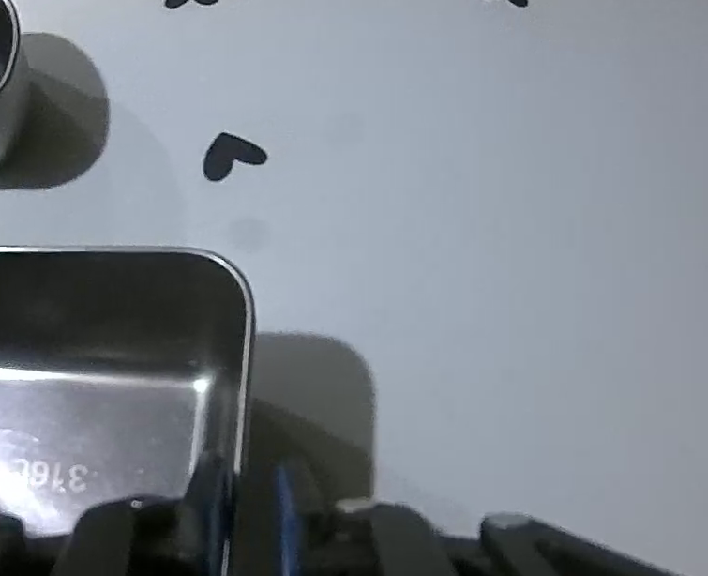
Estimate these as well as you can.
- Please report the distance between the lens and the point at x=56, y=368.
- 7.6 in
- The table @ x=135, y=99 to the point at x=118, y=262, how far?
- 5.9 in
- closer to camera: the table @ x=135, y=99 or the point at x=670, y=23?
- The table @ x=135, y=99
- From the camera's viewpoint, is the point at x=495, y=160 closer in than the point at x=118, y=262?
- No
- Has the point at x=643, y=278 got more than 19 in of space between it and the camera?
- No
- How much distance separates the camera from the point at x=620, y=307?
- 9.9 in
